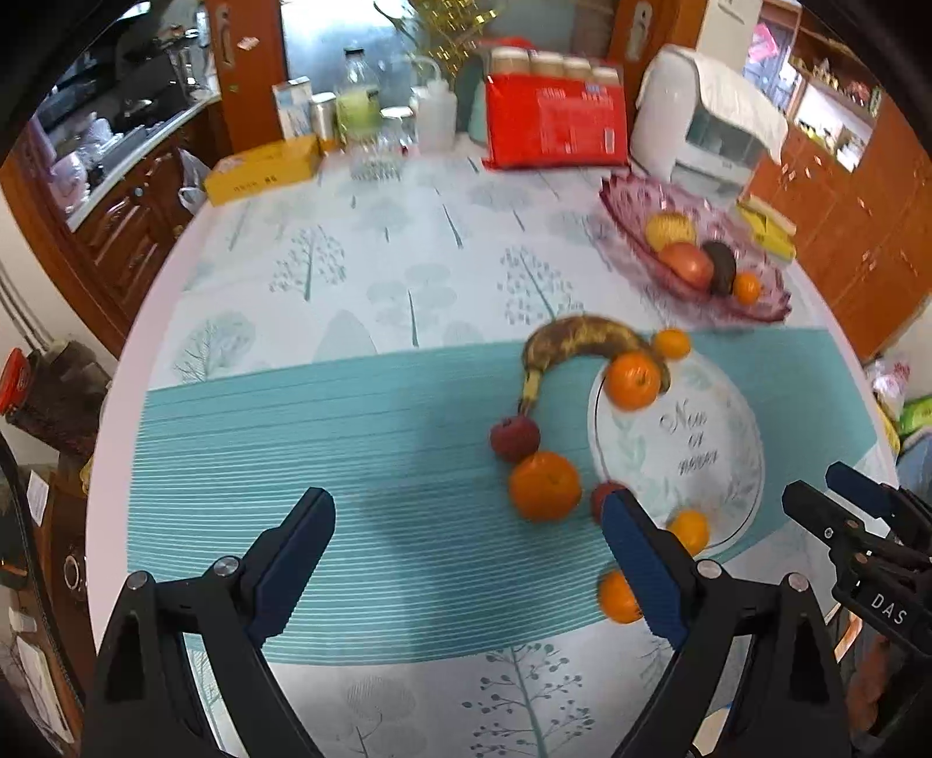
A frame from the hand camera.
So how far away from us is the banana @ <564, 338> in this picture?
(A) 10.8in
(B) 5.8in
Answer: (A)
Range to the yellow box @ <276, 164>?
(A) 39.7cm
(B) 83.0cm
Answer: (A)
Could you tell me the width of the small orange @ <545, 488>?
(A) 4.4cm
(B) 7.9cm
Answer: (A)
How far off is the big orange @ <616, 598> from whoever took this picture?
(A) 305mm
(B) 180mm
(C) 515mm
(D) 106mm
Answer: (B)
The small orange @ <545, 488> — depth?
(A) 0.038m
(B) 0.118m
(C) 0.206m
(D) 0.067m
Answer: (C)
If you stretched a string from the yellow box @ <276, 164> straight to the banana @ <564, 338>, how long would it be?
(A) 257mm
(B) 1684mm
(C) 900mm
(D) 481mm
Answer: (D)
